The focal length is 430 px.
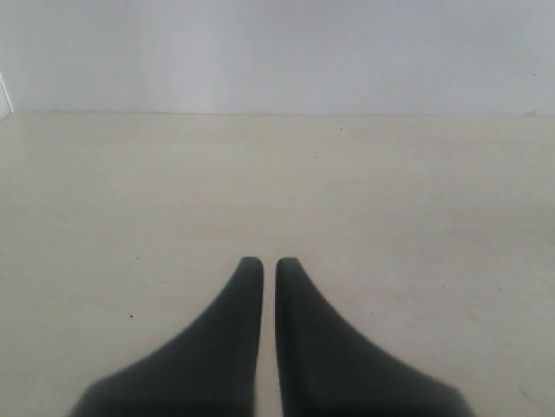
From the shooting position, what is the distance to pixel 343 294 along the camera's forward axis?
356 millimetres

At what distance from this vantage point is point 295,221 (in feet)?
1.445

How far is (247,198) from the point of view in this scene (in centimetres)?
47.6

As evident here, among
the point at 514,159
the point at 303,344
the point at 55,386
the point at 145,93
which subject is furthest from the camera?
the point at 145,93

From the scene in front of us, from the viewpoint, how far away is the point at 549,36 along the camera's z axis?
58.2 cm

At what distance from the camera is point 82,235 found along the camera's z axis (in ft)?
1.387

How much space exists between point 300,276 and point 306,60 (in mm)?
551

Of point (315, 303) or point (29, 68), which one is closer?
point (315, 303)

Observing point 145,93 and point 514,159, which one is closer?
point 514,159

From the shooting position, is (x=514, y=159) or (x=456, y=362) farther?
(x=514, y=159)

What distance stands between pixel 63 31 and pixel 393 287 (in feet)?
1.794

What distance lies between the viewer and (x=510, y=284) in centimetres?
36.6

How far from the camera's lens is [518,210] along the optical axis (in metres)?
0.455

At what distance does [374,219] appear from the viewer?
443 millimetres

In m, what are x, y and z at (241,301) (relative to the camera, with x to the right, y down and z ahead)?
(-0.007, 0.023, 0.087)

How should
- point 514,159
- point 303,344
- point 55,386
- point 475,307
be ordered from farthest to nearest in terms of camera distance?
point 514,159
point 475,307
point 55,386
point 303,344

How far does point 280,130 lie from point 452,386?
1.360 ft

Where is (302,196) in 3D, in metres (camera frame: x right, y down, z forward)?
(0.030, 0.008, 0.479)

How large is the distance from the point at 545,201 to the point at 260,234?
1.028 ft

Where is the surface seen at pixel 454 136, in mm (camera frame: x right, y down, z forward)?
(251, -73, 601)

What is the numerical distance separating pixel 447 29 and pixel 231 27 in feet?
0.958

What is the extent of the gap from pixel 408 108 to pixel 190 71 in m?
0.333

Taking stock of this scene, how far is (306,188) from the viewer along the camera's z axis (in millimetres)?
492
